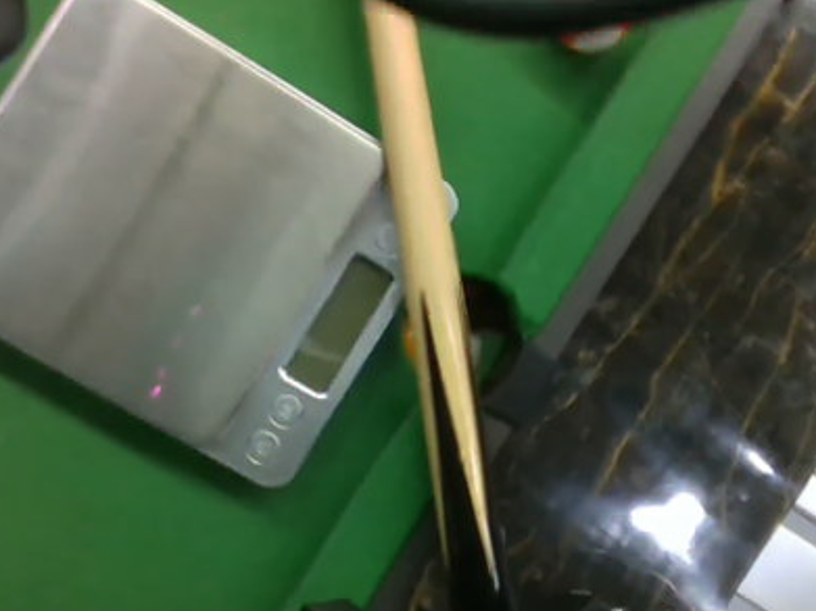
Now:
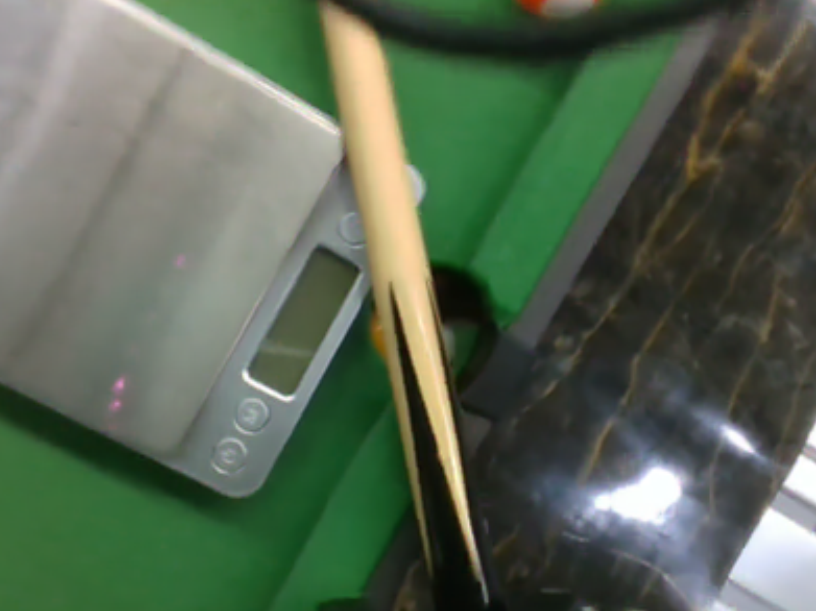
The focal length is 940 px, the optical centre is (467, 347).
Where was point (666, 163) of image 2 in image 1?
[693, 187]
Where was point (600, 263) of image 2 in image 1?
[624, 281]
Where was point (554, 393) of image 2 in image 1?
[574, 404]
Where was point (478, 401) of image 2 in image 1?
[501, 406]
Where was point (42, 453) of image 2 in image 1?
[87, 438]
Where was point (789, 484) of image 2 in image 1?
[802, 503]
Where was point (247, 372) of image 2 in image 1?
[283, 369]
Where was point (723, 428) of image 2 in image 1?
[738, 445]
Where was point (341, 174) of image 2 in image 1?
[381, 187]
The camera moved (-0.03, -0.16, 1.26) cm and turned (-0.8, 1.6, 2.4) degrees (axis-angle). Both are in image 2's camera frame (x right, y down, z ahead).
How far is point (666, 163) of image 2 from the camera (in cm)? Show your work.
Match in image 1: (693, 187)
Lens distortion: small
Corrected for the turn = (693, 187) rotated by (0.8, -1.6, -2.4) degrees = (659, 166)
Shift in x = 659 - 666 = -7 px, too small to triangulate
Estimated depth ≈ 33.9 cm
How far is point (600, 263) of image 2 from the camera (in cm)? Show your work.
Match in image 1: (624, 281)
Lens distortion: small
Corrected for the turn = (624, 281) rotated by (0.8, -1.6, -2.4) degrees = (594, 262)
Shift in x = 594 - 600 = -6 px, too small to triangulate
Estimated depth ≈ 33.7 cm
